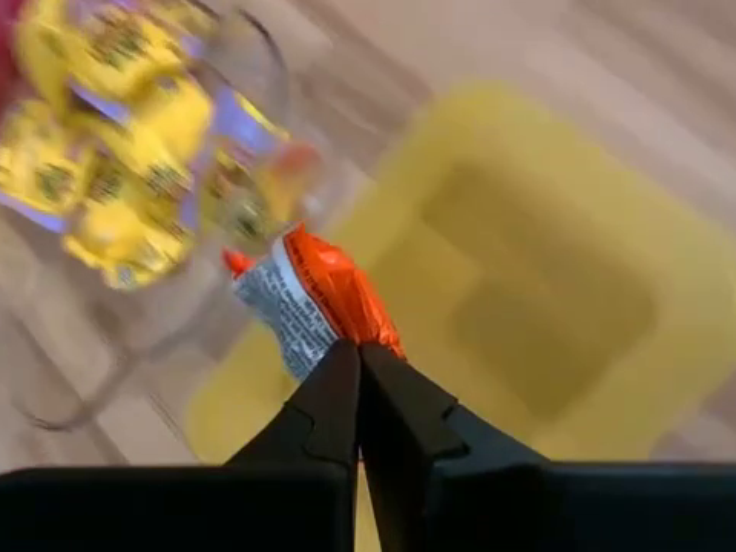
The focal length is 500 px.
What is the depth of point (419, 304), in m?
0.242
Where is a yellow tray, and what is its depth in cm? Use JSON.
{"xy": [551, 292], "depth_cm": 22.2}
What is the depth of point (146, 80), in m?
0.276
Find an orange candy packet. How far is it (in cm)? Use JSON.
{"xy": [318, 301], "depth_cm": 11.4}
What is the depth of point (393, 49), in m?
0.253
